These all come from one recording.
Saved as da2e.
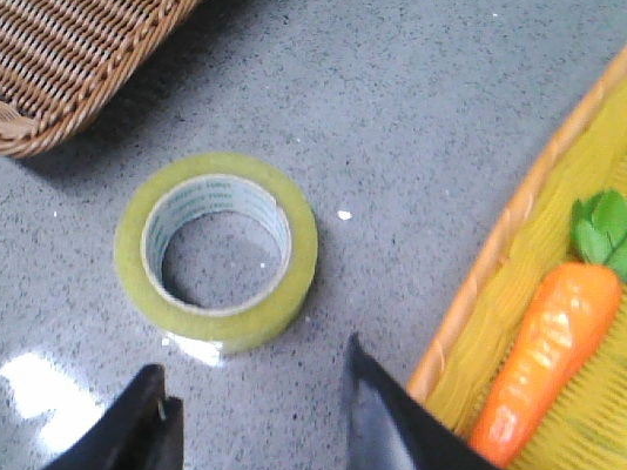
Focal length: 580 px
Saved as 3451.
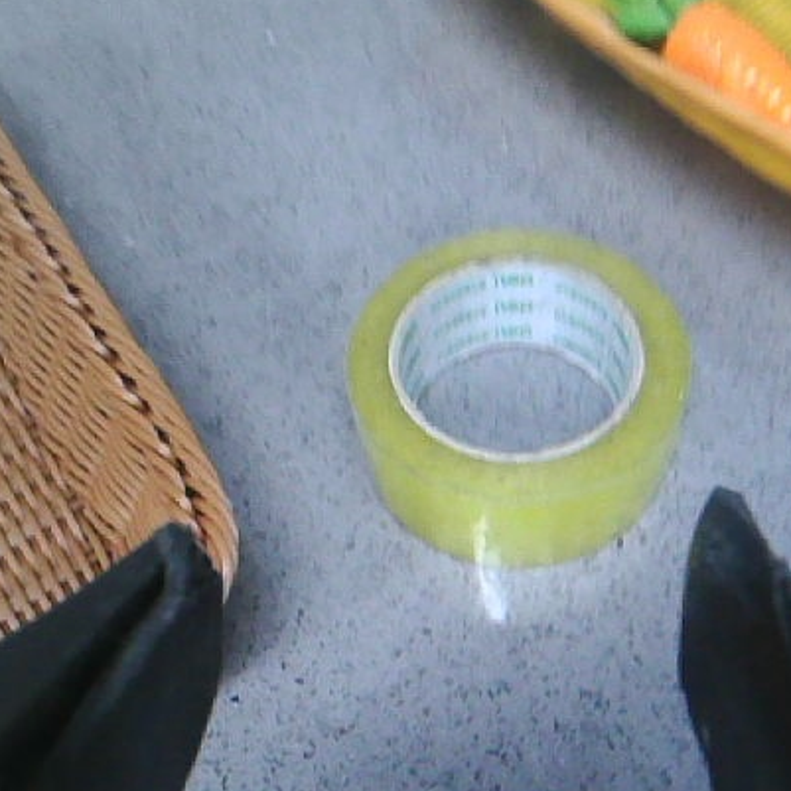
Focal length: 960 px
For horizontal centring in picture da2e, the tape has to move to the right.
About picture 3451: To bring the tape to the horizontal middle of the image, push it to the left.
